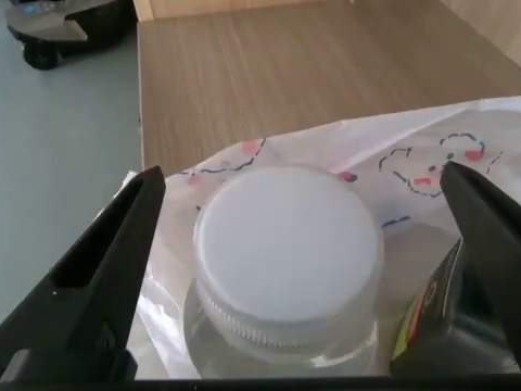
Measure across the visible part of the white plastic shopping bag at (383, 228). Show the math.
Actual size ≈ 14.5 cm
Endpoints: (367, 117), (398, 321)
Size in the image = sqrt((398 - 367)^2 + (321 - 117)^2) = 206 px
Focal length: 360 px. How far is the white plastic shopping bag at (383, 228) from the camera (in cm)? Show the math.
Distance from the camera = focal length * actual size / size in the image = 360 * 14.5 / 206 = 25.3 cm
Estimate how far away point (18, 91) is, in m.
1.49
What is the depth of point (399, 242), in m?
0.28
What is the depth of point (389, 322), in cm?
25.1
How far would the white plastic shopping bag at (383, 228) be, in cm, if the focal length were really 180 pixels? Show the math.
Distance from the camera = focal length * actual size / size in the image = 180 * 14.5 / 206 = 12.7 cm
